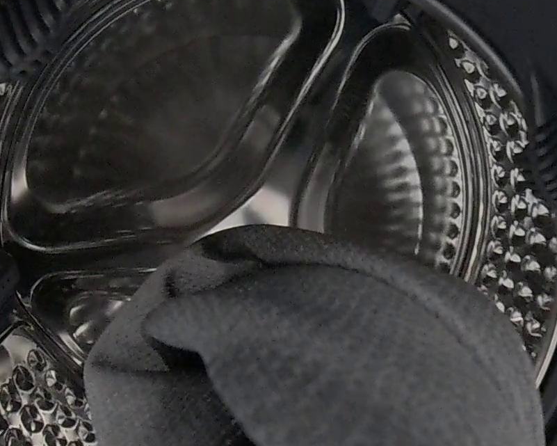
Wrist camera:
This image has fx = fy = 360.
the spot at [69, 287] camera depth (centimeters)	35
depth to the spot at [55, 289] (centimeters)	35
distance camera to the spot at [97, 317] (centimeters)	36
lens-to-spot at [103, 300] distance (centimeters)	36
